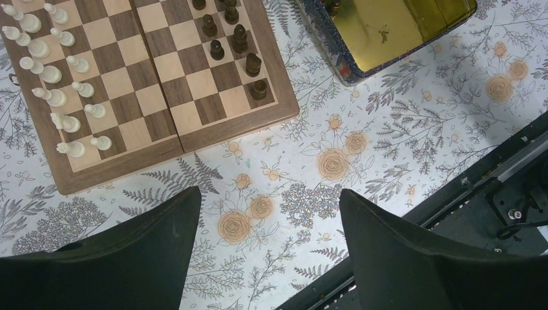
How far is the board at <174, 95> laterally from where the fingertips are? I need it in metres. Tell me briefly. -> Close to 0.114 metres left.
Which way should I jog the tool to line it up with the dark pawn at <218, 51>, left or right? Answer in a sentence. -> The answer is left.
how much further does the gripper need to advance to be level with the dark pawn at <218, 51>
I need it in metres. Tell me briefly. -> About 0.208 metres, forward only.
